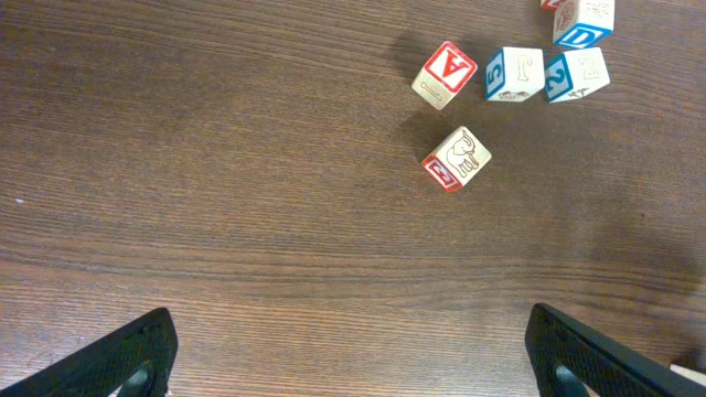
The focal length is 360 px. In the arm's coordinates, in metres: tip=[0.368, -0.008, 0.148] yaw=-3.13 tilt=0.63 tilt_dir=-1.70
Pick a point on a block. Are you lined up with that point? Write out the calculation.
Block: pixel (449, 67)
Spot straight below the gripper: (328, 284)
Offset right in the image ≈ 0.081 m
Offset up in the image ≈ 0.150 m
Image right, in the arm's axes = (cos(yaw), sin(yaw)) = (cos(-3.13), sin(-3.13)) = (-1.000, -0.012)
Image up, in the arm's axes = (-sin(yaw), cos(yaw)) = (0.012, -1.000)
Move = offset right * image right + offset up * image up = 0.081 * (-1.000, -0.012) + 0.150 * (0.012, -1.000) = (-0.079, -0.151) m
Target = tip + move = (0.368, -0.008) + (-0.079, -0.151) = (0.289, -0.159) m
Distance to move = sqrt((-0.079)^2 + (-0.151)^2) = 0.170 m
Lined up (within 0.02 m)? 0.170 >= 0.02, so no
